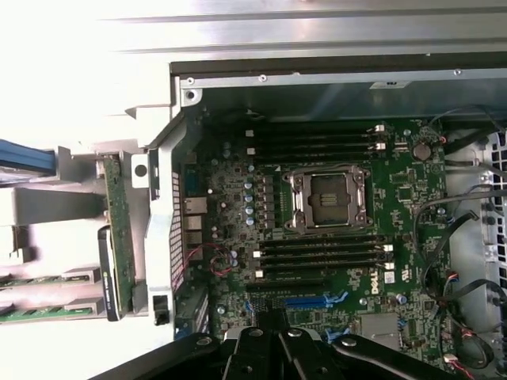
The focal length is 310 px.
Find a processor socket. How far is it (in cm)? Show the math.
Pixel: (328, 194)
Edge pixels: (293, 201), (364, 197)
Apparent size = √((364 − 293)² + (201 − 197)²) = 71 px
Actual size ≈ 8.3 cm
Distance from the camera = focal length × actual size ÷ apparent size = 310 × 8.3 ÷ 71 = 36.2 cm
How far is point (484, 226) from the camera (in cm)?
37.6
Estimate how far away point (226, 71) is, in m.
0.21
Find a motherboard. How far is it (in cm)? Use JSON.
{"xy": [299, 210], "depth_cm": 35.7}
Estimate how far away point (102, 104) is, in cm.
38.2
